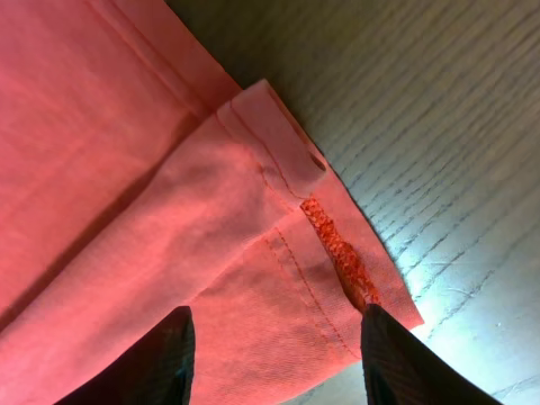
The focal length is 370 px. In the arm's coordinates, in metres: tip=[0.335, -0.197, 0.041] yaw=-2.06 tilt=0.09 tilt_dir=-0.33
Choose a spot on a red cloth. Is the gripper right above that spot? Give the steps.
Red cloth: at (119, 178)
Where the gripper would land: (278, 245)
Offset right in the image ≈ -0.060 m
Offset up in the image ≈ 0.027 m
Image right, in the arm's axes = (cos(yaw), sin(yaw)) = (cos(-2.06), sin(-2.06)) = (-0.470, -0.883)
Image up, in the arm's axes = (-sin(yaw), cos(yaw)) = (0.883, -0.470)
Move = offset right · image right + offset up · image up = -0.060 · (-0.470, -0.883) + 0.027 · (0.883, -0.470) = (0.052, 0.040) m
Goal = tip + move = (0.335, -0.197) + (0.052, 0.040) = (0.387, -0.157) m
Length of the move = √(0.052² + 0.040²) = 0.066 m
Lined up (within 0.02 m)? 0.066 ≥ 0.02, so no
